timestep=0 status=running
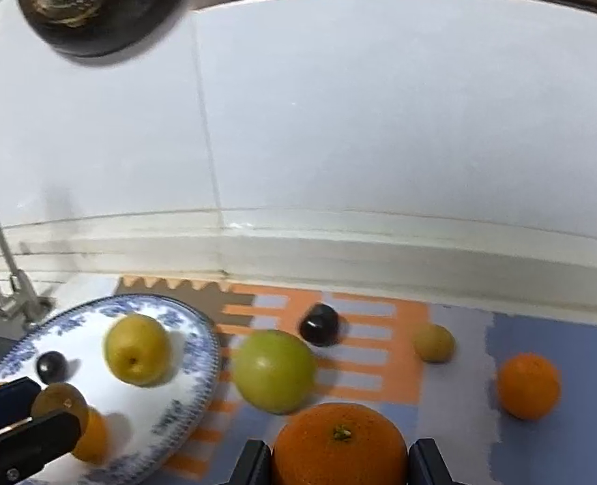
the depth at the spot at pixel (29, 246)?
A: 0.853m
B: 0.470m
B

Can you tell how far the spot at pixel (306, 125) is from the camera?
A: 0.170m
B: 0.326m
B

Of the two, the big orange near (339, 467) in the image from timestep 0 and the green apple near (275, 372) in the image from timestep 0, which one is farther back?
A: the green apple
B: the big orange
A

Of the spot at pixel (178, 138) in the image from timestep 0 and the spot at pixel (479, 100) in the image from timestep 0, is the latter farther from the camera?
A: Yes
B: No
B

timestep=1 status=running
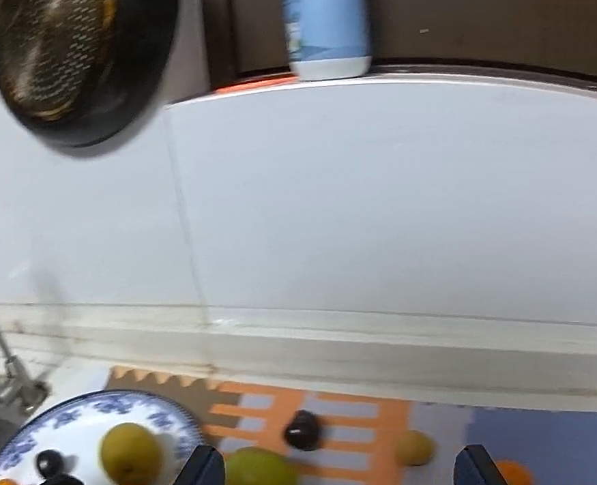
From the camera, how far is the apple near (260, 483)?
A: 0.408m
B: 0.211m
B

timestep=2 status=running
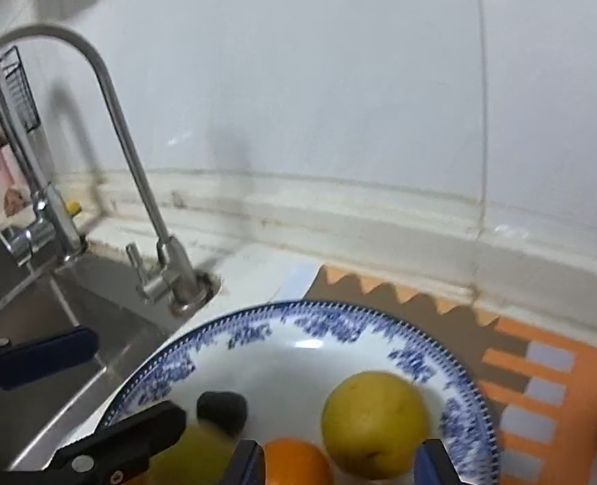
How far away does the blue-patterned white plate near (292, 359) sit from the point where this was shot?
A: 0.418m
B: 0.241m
B

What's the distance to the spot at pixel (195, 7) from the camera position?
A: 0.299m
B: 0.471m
A

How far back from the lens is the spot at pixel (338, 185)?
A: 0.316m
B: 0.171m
A

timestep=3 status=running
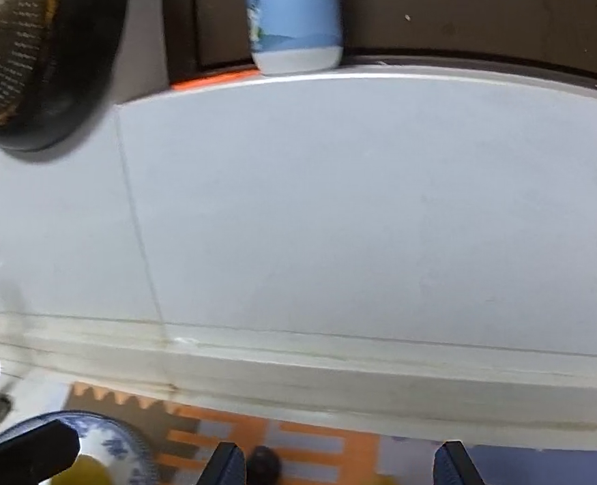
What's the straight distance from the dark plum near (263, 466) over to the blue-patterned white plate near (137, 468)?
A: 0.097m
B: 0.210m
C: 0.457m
A

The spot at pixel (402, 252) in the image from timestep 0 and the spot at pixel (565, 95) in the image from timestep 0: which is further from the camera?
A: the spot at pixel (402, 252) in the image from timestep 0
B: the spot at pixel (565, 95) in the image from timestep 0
A

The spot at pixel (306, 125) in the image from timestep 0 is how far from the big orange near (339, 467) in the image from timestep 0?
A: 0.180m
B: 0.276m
B

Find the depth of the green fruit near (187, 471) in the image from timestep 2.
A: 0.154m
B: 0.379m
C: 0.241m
A

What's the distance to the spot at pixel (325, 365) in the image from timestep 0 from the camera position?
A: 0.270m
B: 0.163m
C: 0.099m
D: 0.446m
A

